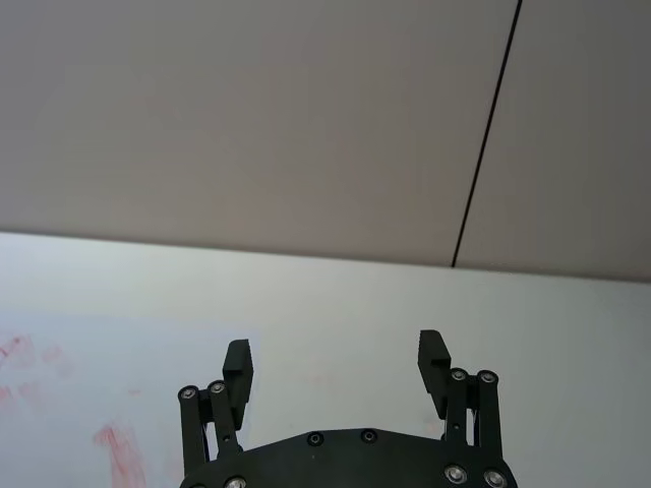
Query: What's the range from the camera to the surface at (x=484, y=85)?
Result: about 42 cm
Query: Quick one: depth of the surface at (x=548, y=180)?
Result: about 47 cm
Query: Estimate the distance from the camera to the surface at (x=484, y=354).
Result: about 37 cm
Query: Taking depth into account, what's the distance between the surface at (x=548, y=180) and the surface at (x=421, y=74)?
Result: about 20 cm
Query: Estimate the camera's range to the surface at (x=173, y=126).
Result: about 43 cm
